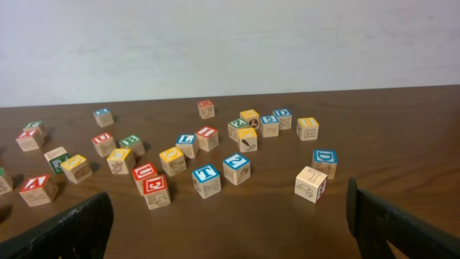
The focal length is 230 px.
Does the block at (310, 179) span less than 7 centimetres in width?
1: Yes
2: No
1
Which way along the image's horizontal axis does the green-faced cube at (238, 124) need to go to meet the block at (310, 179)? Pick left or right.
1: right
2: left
1
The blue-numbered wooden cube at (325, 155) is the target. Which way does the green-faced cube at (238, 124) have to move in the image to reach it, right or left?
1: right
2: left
1
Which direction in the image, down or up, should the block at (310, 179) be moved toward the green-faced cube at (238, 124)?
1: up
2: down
1
